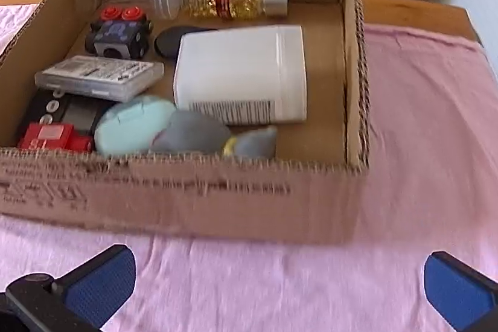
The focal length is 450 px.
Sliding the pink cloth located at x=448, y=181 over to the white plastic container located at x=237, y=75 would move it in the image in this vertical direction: up.
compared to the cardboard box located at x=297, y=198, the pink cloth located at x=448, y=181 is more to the right in this shot.
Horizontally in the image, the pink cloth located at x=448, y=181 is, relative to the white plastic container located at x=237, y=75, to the right.
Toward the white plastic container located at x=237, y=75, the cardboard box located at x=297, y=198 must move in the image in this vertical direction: up.
